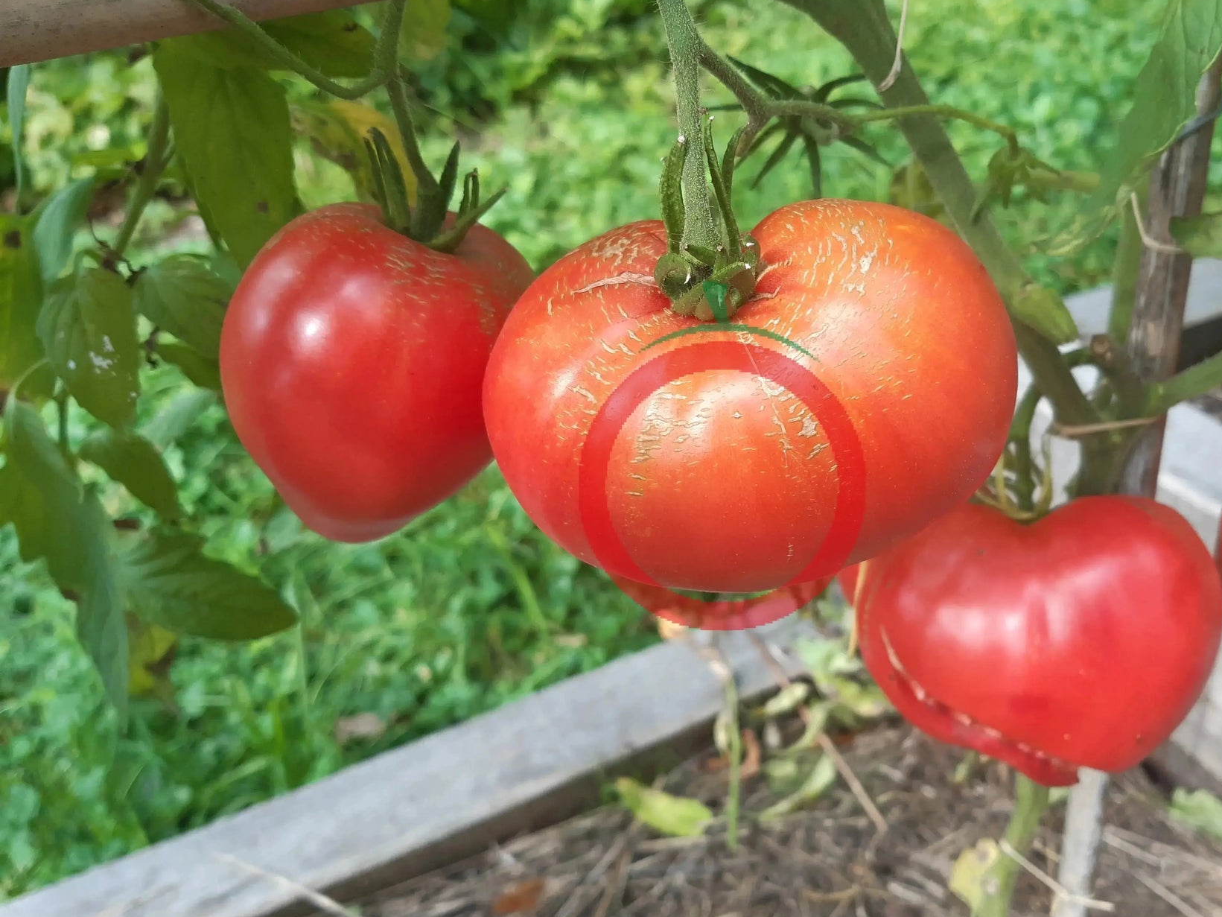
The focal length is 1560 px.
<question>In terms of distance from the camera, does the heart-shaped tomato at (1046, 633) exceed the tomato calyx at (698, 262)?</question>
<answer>Yes.</answer>
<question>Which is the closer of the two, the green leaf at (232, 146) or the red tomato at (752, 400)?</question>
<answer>The red tomato.</answer>
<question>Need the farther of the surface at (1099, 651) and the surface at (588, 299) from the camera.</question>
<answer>The surface at (1099, 651).</answer>
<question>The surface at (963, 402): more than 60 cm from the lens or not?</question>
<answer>No.</answer>
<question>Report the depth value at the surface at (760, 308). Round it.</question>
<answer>29 cm.</answer>
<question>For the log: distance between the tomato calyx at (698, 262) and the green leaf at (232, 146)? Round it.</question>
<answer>19 cm.</answer>
